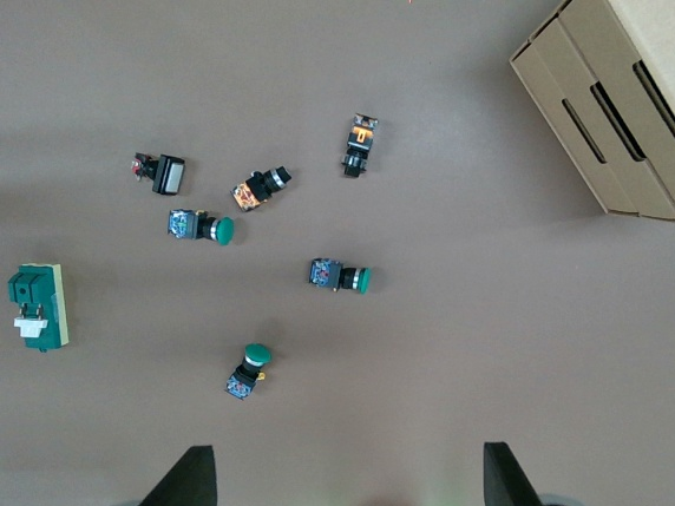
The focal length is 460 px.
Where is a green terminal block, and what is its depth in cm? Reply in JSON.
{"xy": [35, 288], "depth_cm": 61.2}
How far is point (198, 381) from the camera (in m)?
0.683
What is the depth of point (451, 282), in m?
0.642
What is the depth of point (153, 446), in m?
0.709
